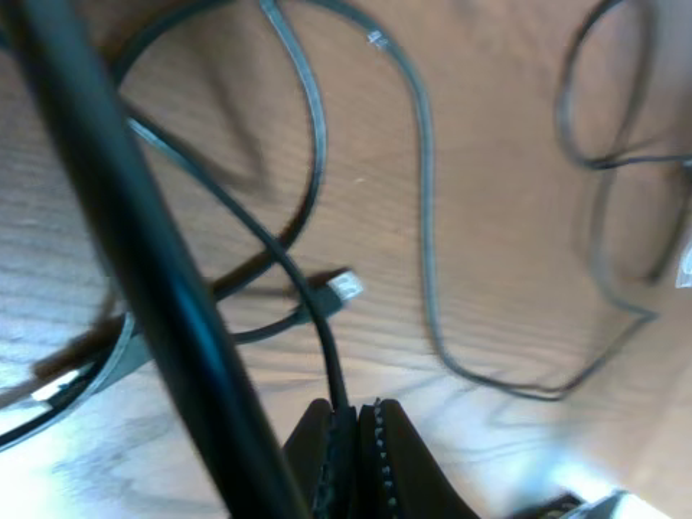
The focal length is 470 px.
From the camera's viewpoint, the closer of the spot at pixel (142, 464) and the spot at pixel (264, 451) is the spot at pixel (264, 451).
From the camera's viewpoint, the closer of the spot at pixel (355, 483) and the spot at pixel (571, 147) is the spot at pixel (355, 483).
Of the spot at pixel (366, 443) and the spot at pixel (626, 322), the lower depth value goes to the spot at pixel (366, 443).
The image puts the spot at pixel (46, 482) at a depth of 6.5 inches.
Taking depth into account, the spot at pixel (264, 451) and the spot at pixel (626, 322) are 23.2 inches apart.
